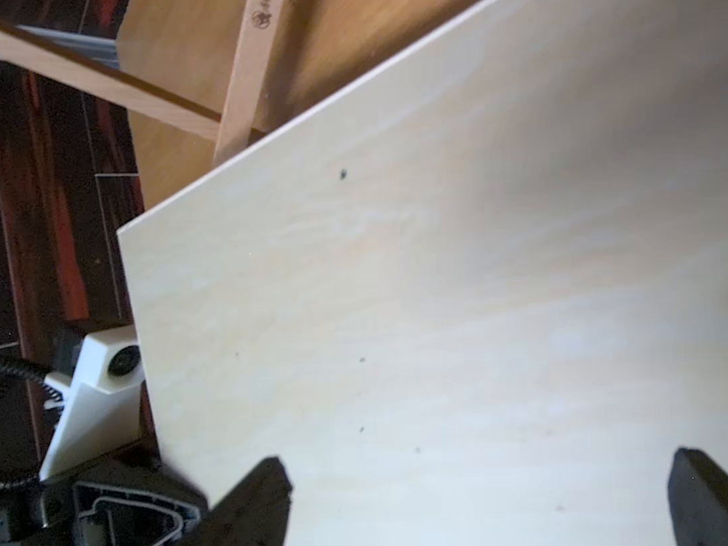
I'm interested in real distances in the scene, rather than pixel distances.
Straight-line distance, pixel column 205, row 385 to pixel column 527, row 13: two hundred fifty millimetres.
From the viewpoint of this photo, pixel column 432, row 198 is one hundred eighty-one millimetres away.
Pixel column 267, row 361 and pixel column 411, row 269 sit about one hundred four millimetres from each other.
